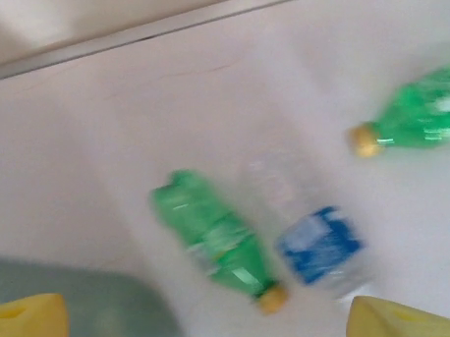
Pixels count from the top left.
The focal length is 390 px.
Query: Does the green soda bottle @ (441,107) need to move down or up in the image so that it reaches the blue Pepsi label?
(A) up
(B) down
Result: (B) down
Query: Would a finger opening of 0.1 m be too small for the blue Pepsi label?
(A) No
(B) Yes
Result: (A) No
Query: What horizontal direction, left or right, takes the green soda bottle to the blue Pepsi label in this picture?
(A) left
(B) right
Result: (A) left
